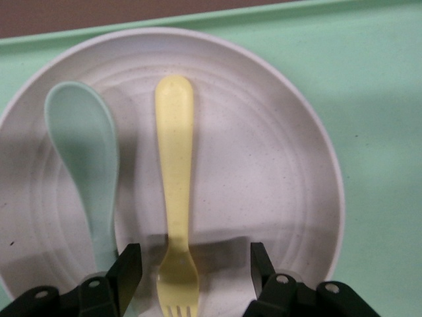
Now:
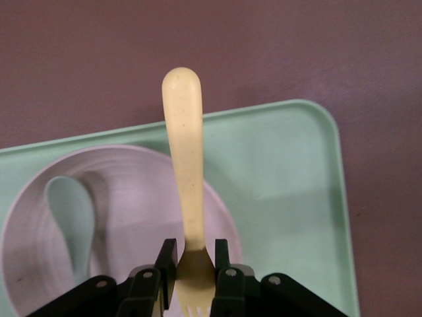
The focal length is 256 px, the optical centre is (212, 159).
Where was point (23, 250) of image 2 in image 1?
[15, 200]
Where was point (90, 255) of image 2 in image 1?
[112, 209]
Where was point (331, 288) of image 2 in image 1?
out of view
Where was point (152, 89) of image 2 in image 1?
out of view
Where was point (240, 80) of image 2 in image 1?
out of view
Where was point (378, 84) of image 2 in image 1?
out of view
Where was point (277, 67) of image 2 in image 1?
out of view
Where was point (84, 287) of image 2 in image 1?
on the gripper
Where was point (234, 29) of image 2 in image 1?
out of view
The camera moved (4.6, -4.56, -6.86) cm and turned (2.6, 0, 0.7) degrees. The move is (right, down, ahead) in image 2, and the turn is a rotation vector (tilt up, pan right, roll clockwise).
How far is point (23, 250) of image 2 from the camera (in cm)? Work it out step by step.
Same point in image 1: (15, 200)
Lens distortion: small
Without the rotation = (15, 200) rotated by (-2.6, 0, -0.7) degrees = (14, 214)
Disparity in y = 214 - 250 = -36 px
Pixels from centre = 214 - 159 = 55 px
Depth = (focal length × move down - pixels from centre × move ahead) / disparity = (256 × (-4.56) - 55 × (-6.86)) / (-36) = (-1167.36 - (-377.3)) / (-36) = -790.06 / (-36) = 21.9 cm
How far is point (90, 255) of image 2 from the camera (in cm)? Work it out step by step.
Same point in image 1: (112, 209)
Lens distortion: small
Without the rotation = (112, 209) rotated by (-2.6, 0, -0.7) degrees = (112, 222)
Disparity in y = 222 - 255 = -33 px
Pixels from centre = 222 - 159 = 63 px
Depth = (focal length × move down - pixels from centre × move ahead) / disparity = (256 × (-4.56) - 63 × (-6.86)) / (-33) = (-1167.36 - (-432.18)) / (-33) = -735.18 / (-33) = 22.3 cm
